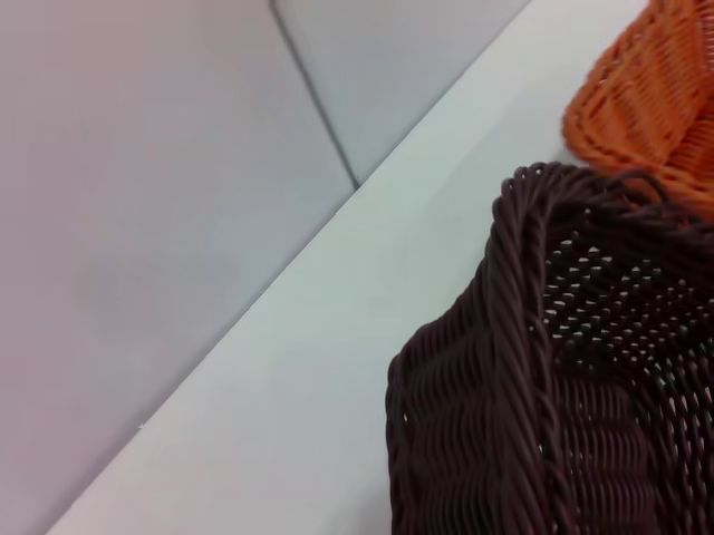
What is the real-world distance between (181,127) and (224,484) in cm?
23.0

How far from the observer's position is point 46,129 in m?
0.350

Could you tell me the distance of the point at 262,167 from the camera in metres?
0.470

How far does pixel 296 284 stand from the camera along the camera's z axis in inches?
20.43

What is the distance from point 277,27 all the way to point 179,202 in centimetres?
12.5

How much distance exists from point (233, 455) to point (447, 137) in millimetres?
296

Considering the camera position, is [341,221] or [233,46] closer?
[233,46]

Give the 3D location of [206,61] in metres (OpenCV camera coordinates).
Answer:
(-0.083, -0.122, 0.399)

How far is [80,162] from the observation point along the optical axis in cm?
37.1

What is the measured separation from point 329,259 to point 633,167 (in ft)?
0.779

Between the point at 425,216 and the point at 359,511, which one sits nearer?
the point at 359,511

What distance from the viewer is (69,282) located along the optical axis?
404mm

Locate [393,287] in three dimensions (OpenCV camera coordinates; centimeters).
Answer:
(3.1, 1.2, 48.7)

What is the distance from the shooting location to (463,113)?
0.563 metres

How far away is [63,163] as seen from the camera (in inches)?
14.35

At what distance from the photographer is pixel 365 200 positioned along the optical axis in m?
0.545

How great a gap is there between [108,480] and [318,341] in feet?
0.575

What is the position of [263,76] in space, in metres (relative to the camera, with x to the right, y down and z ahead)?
(-0.055, -0.124, 0.435)

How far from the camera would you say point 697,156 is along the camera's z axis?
1.504 feet

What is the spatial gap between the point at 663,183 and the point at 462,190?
0.191 metres
